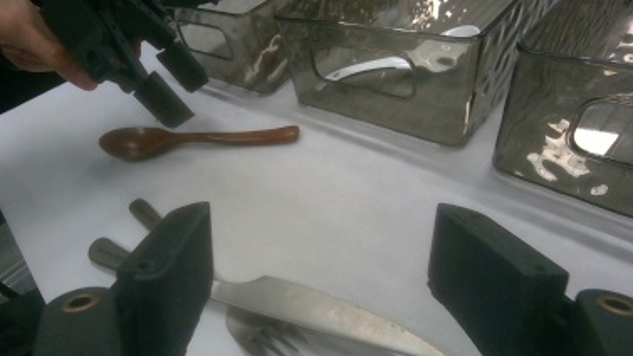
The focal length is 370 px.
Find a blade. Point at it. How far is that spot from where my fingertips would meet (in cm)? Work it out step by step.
Where the fingertips would meet: at (317, 223), depth ~ 11.2 cm
Blade: at (282, 299), depth ~ 18.1 cm
Ahead = object depth - fingertip depth = 18.1 - 11.2 = 6.9 cm
Right of the fingertips ~ -1.2 cm
Down from the fingertips ~ 4.2 cm
Straight-line distance = sqrt(ahead**2 + right**2 + down**2) = sqrt(6.9**2 + (-1.2)**2 + 4.2**2) = 8.2 cm
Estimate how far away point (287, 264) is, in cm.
21.3
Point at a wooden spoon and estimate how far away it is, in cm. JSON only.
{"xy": [131, 143], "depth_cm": 31.3}
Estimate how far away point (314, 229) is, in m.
0.23
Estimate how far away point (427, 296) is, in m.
0.18
